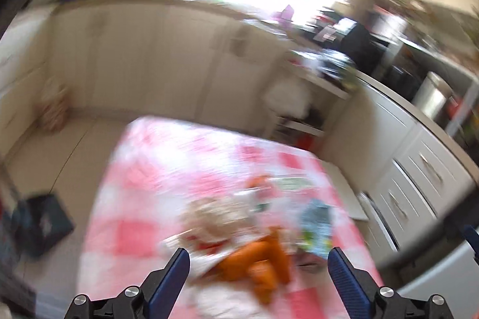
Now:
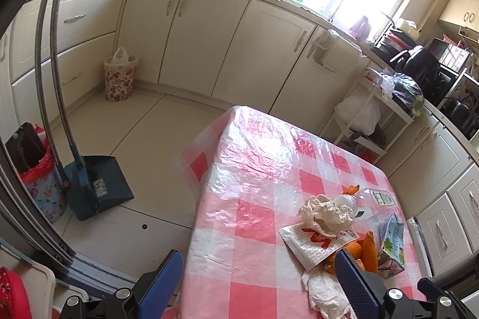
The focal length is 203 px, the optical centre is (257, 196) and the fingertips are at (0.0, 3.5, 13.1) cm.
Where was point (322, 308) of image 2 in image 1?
out of view
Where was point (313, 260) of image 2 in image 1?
[197, 270]
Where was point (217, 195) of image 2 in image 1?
[100, 217]
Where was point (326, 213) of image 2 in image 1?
[208, 216]
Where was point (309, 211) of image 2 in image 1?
[192, 217]
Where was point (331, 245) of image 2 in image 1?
[222, 249]
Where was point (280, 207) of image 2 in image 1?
[165, 217]
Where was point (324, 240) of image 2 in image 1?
[214, 246]
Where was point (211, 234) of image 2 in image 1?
[92, 257]
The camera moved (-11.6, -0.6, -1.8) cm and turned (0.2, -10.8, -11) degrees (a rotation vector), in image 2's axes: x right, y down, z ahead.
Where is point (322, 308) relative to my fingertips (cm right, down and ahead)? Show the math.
Match in image 1: out of view, so can't triangulate
Estimated depth ≈ 21.0 cm
Right of the camera ≈ 7.9 cm
Down from the camera ≈ 13.7 cm
Offset = (right, down, depth) - fingertips = (7.9, 13.7, 21.0) - (0.0, 3.5, 13.1) = (7.9, 10.2, 7.9) cm
If I closed now, would that point be between the fingertips? no
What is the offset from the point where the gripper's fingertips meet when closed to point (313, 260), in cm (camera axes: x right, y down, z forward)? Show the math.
Match in image 1: (197, 270)
Lens distortion: too large to triangulate
Estimated depth ≈ 24.5 cm
Right of the camera ≈ 7.2 cm
Down from the camera ≈ 8.2 cm
Offset = (right, down, depth) - fingertips = (7.2, 8.2, 24.5) - (0.0, 3.5, 13.1) = (7.2, 4.7, 11.4) cm
If I closed now, would that point be between the fingertips? no
